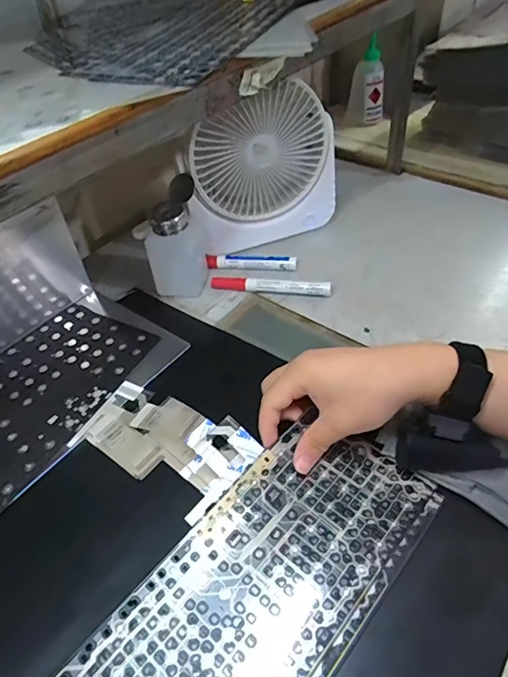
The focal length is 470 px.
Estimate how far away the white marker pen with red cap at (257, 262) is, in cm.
57.9
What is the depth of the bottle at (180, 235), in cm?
53.9
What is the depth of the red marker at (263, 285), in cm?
54.8
